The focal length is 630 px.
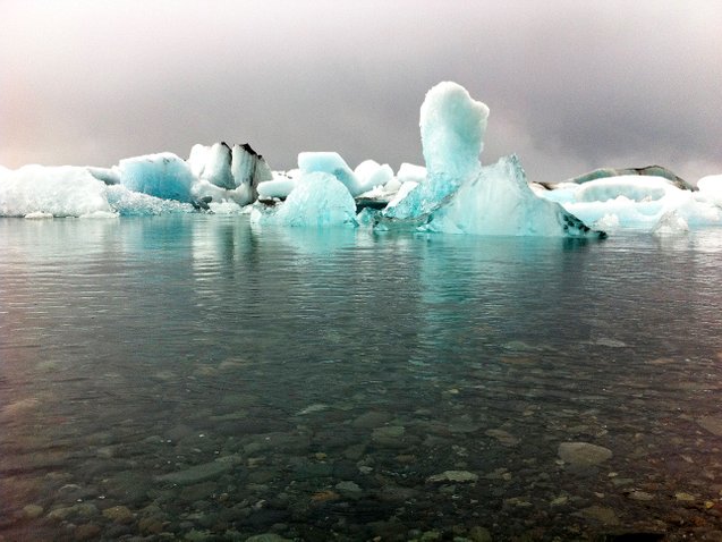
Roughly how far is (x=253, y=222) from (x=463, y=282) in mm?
29342

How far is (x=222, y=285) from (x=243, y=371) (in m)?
4.75

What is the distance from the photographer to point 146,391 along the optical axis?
369cm

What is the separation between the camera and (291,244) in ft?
60.0

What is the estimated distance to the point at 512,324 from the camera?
19.3 feet

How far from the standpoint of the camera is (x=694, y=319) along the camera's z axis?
6228 mm

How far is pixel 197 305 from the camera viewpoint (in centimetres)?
685

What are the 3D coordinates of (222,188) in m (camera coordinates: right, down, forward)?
(-16.43, -9.77, 74.58)

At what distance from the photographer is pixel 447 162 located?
3020 cm

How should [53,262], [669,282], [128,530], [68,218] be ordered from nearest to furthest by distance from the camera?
[128,530] → [669,282] → [53,262] → [68,218]

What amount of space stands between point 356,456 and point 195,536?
0.86m

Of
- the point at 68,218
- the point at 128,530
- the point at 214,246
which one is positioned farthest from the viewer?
the point at 68,218

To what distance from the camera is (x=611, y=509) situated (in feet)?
7.71

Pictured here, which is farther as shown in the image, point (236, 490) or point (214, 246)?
point (214, 246)

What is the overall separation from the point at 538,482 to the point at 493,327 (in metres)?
3.24

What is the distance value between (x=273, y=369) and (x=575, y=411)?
6.39ft

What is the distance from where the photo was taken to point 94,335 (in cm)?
531

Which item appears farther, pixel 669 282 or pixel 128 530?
pixel 669 282

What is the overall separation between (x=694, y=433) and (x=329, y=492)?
1863 mm

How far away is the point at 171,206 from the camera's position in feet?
201

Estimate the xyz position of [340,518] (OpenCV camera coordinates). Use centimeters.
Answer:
(-7, 90, 228)

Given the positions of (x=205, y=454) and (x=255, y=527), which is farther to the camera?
(x=205, y=454)

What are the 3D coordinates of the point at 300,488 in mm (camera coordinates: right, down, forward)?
(-241, 869, 2514)
